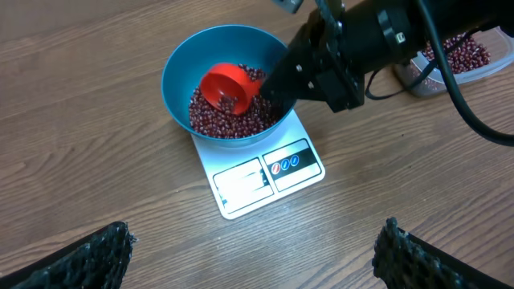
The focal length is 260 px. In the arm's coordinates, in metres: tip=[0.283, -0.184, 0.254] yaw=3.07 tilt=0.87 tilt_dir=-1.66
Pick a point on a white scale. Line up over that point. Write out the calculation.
White scale: at (240, 189)
Spot straight below the gripper: (252, 254)
Error right in the picture ~ -0.018 m
Error up in the picture ~ 0.080 m
Picture right, in the arm's axes = (cos(yaw), sin(yaw)) = (cos(3.07), sin(3.07)) = (-0.997, 0.072)
Picture up, in the arm's axes = (-sin(yaw), cos(yaw)) = (-0.072, -0.997)
Move = error right * picture right + error up * picture up = -0.018 * (-0.997, 0.072) + 0.080 * (-0.072, -0.997) = (0.012, -0.081) m
Goal = tip + move = (0.283, -0.184) + (0.012, -0.081) = (0.295, -0.265) m
Length of the move = sqrt(0.012**2 + (-0.081)**2) = 0.082 m
Lined up to begin with (within 0.02 m)? 0.082 >= 0.02, so no
